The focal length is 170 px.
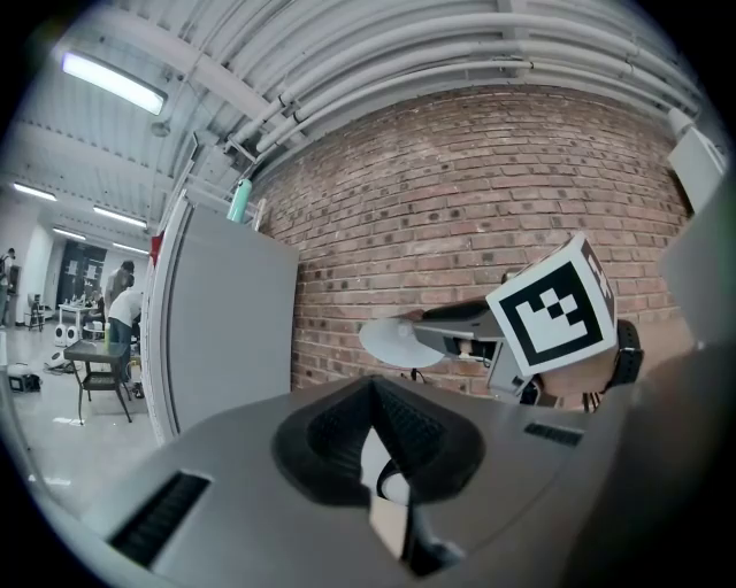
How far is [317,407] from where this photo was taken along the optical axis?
66 mm

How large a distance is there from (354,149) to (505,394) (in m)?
1.227

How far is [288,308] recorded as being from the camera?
718 millimetres

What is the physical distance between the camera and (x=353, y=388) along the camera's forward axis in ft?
0.289

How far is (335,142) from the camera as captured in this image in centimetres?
96.6

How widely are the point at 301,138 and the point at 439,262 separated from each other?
1716 millimetres

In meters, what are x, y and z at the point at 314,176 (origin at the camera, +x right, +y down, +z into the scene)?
(-0.369, -0.772, 0.978)

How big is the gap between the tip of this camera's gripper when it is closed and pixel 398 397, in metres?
0.031

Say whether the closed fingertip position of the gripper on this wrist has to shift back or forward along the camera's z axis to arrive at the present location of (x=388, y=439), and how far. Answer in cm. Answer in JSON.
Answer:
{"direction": "back", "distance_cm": 2.4}

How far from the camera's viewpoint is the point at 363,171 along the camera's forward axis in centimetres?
79.3

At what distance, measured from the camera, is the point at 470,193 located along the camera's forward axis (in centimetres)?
54.6

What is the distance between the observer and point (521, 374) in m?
0.093

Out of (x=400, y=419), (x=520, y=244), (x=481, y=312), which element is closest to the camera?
(x=400, y=419)

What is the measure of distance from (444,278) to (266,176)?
1.896 meters

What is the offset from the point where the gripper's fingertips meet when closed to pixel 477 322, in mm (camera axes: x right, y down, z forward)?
(88, -28, 31)

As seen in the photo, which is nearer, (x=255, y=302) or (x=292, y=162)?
(x=255, y=302)

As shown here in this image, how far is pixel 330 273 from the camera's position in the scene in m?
0.774

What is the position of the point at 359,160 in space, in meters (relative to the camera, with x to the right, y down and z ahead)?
(-0.064, -0.747, 0.824)

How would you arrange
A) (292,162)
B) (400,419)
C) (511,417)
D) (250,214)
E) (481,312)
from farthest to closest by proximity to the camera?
(292,162)
(250,214)
(481,312)
(400,419)
(511,417)

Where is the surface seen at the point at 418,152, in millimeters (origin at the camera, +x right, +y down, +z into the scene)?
(223, -673, 671)

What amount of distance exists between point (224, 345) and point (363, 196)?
83.5 centimetres

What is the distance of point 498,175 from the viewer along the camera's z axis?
1.645 feet

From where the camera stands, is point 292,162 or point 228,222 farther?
point 292,162

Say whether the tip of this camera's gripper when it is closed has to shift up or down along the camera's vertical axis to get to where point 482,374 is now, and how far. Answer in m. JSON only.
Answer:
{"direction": "down", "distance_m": 0.197}

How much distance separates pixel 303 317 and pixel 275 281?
229 millimetres

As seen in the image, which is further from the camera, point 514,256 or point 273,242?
point 273,242

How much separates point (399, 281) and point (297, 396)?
577mm
